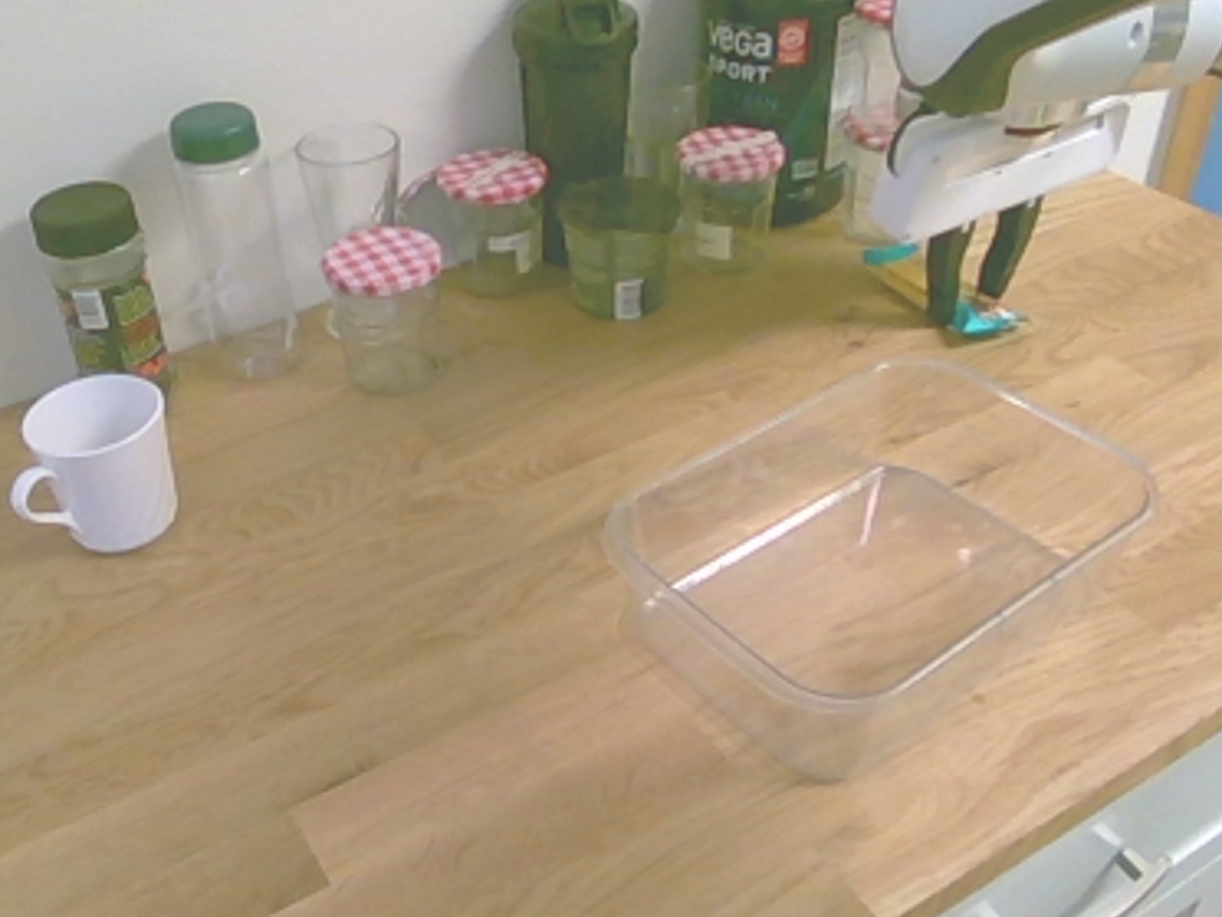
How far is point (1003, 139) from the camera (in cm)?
82.7
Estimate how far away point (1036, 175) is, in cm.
86.6
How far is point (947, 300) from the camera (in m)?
0.917
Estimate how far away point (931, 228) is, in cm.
84.9
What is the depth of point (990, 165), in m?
0.842
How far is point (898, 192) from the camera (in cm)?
82.5
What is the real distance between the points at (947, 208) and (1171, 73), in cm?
17.4
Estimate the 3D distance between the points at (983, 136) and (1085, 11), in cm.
23.8
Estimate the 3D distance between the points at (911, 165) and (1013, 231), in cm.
14.6
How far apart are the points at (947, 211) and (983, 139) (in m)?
0.051
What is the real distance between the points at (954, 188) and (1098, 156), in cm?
12.9
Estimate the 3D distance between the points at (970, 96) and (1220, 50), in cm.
13.4
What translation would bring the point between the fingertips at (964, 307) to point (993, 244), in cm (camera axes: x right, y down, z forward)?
1.4, -4.3, -1.9
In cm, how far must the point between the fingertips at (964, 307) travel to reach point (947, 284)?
5.3
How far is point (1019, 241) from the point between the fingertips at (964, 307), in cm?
6.2
